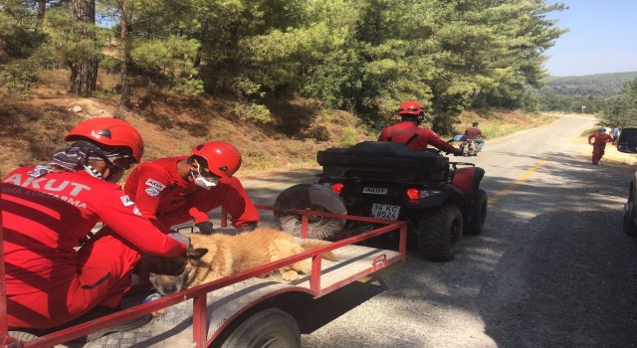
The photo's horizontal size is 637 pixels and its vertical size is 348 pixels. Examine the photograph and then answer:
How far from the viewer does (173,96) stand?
19969mm

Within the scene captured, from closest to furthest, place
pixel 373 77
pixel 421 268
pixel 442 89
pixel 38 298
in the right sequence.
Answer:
pixel 38 298 → pixel 421 268 → pixel 373 77 → pixel 442 89

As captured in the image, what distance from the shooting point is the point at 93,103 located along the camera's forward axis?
51.2 ft

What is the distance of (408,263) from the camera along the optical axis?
5.75m

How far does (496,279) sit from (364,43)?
23.8 m

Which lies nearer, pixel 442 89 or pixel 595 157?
pixel 595 157

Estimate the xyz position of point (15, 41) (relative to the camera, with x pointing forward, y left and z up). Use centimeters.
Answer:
(1562, 1032, 452)

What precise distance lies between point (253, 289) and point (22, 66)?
1503cm

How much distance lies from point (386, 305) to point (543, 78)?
73.7m

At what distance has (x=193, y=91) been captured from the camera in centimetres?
1702

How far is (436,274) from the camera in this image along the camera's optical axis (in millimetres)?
5379

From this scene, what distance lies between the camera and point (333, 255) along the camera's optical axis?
14.7 feet

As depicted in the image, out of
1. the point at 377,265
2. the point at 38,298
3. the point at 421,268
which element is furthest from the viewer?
the point at 421,268

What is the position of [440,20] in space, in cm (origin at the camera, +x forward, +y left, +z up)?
(3506, -931, 1175)

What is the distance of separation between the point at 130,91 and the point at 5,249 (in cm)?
1800

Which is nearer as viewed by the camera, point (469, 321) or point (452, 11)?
point (469, 321)

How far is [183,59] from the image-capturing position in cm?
1600

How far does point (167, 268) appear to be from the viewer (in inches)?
113

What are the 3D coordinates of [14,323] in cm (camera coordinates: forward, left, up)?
(216, 143, -70)

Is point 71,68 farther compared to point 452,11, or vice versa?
point 452,11

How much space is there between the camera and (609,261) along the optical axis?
6.17 m

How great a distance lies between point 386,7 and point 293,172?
16440mm

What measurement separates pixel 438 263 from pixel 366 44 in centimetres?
2322
